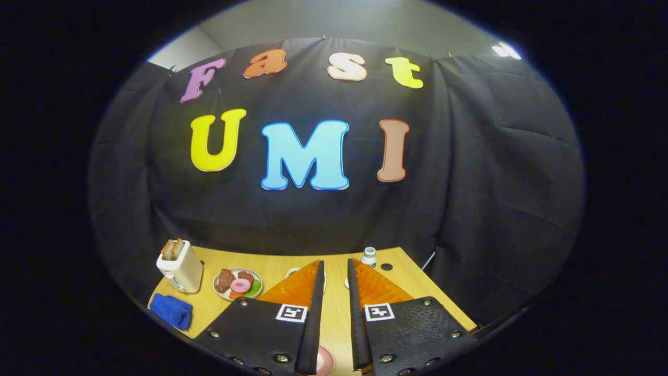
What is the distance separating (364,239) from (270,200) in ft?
1.597

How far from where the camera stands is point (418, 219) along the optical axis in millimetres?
821

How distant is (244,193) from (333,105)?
0.547 m

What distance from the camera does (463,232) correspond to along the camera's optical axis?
666 mm

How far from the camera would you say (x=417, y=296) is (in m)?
0.476

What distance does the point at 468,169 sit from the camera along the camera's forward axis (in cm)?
64.1

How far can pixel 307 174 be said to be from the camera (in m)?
0.660

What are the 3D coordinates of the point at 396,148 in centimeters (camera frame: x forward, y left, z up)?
(70.8, -26.1, 23.7)

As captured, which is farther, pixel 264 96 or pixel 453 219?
pixel 453 219

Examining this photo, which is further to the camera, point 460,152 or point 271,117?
point 460,152

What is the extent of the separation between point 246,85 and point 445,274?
4.828 ft

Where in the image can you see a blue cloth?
(171,310)

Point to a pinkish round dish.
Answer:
(324, 360)

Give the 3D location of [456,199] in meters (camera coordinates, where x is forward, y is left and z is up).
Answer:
(0.720, -0.606, -0.025)

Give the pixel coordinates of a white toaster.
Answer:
(180, 267)

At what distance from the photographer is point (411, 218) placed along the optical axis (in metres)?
0.827

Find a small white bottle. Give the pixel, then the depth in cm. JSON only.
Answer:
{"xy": [369, 256], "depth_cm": 53.8}

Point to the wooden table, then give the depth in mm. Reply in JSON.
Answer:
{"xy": [292, 260], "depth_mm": 715}

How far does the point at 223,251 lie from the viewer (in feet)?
2.223

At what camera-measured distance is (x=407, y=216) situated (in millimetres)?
829

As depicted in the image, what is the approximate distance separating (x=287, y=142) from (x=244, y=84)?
388 millimetres

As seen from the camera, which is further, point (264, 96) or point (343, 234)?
point (343, 234)
